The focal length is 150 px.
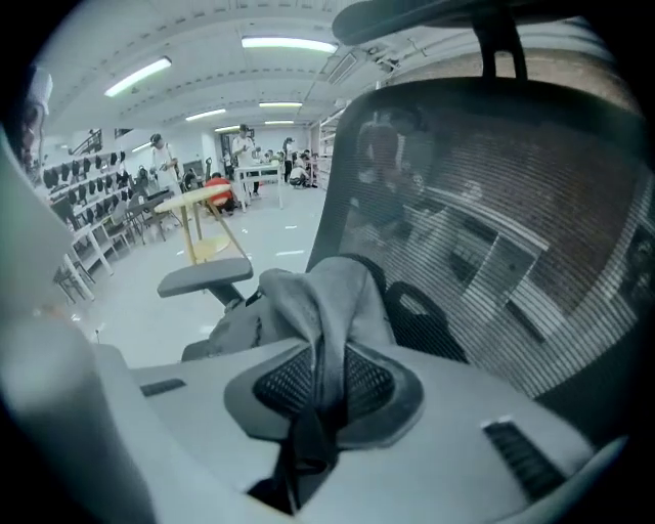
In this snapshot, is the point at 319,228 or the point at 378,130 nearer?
the point at 378,130

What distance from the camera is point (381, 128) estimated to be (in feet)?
0.61

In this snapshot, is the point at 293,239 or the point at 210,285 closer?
the point at 210,285

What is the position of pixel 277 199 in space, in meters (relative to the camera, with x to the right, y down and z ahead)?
(-1.119, -1.370, 3.269)

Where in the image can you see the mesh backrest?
[512, 256]

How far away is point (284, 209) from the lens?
271.4 cm

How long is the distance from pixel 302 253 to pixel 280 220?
977 millimetres

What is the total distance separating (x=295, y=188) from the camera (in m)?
4.19

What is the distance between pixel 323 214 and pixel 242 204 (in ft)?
9.58

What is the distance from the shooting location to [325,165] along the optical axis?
11.699 ft

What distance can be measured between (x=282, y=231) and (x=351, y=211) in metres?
1.87

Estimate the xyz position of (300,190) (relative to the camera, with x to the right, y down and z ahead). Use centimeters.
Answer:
(-74.3, -189.1, 400.2)

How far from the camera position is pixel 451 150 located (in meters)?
0.12

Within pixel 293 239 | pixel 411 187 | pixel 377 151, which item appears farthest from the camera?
pixel 293 239

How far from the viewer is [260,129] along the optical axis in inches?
179.49

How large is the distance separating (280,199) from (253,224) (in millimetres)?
854

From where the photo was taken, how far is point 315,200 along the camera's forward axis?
10.653ft

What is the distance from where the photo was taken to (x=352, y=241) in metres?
0.25
